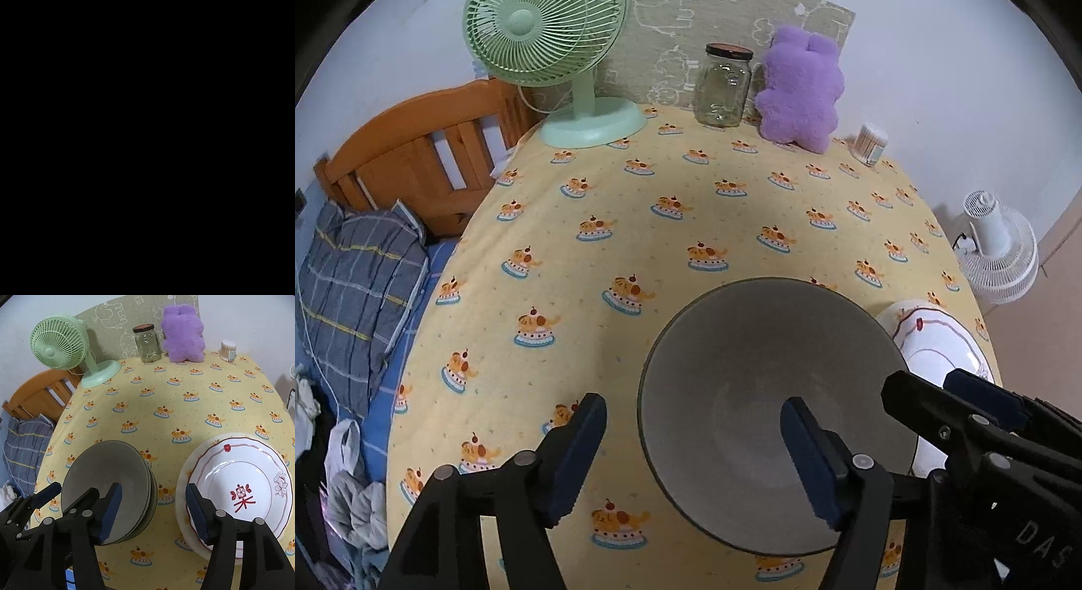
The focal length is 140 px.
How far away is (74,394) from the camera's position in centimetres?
45.9

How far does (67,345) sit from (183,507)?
17.61 inches

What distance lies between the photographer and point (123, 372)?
1.457ft

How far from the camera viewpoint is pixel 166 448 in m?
0.26

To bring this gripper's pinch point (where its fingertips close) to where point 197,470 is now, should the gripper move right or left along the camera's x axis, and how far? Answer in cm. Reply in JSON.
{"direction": "right", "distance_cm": 6.0}

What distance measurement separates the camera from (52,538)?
4.9 centimetres

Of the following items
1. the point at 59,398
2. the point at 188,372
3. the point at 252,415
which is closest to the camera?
the point at 252,415

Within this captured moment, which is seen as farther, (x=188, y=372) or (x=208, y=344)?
(x=208, y=344)

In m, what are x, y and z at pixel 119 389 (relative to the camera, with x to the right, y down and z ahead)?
(-0.083, -0.157, 0.391)

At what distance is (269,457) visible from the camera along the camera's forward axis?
0.510ft

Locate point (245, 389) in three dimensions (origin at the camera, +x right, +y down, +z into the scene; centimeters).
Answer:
(26.2, -14.9, 29.2)

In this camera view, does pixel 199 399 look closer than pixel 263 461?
No

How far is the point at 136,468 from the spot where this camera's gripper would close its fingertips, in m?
0.03

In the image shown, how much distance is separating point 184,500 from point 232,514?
7.9 centimetres

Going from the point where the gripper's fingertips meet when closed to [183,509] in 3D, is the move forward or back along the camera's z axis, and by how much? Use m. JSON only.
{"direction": "forward", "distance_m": 0.034}

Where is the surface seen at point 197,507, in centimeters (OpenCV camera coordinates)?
(3.3, 4.2, 8.0)

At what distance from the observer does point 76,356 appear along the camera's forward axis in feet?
1.04

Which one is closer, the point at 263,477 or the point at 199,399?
the point at 263,477

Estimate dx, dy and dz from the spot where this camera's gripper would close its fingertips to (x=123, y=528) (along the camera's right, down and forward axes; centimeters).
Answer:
(-3.0, 3.9, -1.0)

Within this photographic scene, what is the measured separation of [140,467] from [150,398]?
240 millimetres

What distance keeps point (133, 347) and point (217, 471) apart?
54.1 centimetres

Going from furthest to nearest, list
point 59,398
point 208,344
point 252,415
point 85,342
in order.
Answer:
point 59,398
point 208,344
point 85,342
point 252,415

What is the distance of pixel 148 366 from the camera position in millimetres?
426

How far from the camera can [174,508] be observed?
0.20 meters

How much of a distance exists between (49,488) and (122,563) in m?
0.17

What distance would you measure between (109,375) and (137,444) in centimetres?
31.5

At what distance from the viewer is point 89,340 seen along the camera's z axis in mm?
434
